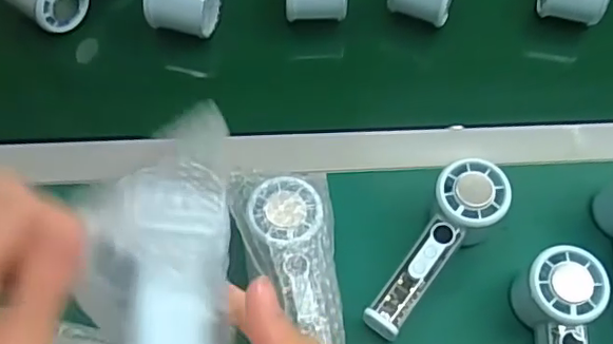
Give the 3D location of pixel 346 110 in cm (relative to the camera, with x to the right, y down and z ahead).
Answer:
(4.6, -6.8, 66.1)

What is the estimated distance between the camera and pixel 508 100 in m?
0.67

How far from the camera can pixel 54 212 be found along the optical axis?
24.4 centimetres

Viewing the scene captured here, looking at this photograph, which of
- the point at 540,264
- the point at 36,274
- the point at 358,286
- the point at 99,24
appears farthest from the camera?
the point at 99,24

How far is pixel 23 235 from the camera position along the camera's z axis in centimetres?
23.6

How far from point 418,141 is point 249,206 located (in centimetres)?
18.6

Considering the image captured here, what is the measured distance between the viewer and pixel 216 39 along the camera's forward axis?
2.026 feet

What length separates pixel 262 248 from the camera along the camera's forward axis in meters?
0.43

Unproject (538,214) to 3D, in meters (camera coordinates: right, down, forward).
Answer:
(0.204, 0.037, 0.509)

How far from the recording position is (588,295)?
16.26 inches

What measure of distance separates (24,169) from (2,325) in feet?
1.07

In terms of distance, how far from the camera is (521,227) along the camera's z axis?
50.5 centimetres

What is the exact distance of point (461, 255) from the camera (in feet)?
1.65

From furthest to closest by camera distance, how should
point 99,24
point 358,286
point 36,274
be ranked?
point 99,24 > point 358,286 > point 36,274

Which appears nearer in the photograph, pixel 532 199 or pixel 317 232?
pixel 317 232

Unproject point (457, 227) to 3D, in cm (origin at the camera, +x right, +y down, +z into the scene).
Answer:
(11.7, 4.3, 45.1)

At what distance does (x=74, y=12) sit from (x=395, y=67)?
32.6 cm

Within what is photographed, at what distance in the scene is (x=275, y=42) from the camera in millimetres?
630

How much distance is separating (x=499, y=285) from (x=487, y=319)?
0.099 feet

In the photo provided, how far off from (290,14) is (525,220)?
0.29m

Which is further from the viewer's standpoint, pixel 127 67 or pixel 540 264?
pixel 127 67

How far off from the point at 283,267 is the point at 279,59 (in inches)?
11.08
